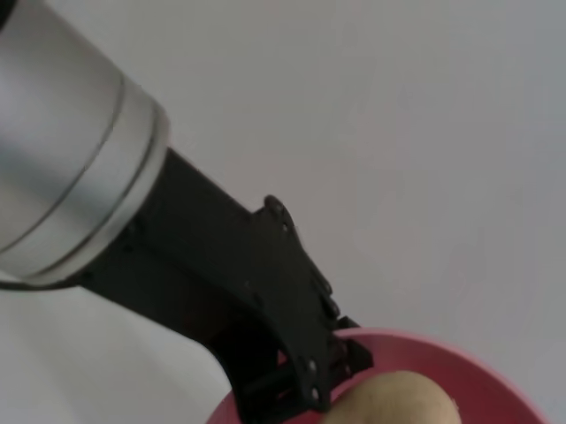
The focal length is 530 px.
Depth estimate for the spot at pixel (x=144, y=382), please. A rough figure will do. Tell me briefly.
Somewhere near 39 cm.
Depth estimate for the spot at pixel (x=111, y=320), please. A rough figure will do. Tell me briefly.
Somewhere near 42 cm.
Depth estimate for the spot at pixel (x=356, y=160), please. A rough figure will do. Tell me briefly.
Somewhere near 44 cm.
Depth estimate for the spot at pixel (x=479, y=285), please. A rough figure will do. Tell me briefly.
Somewhere near 40 cm.
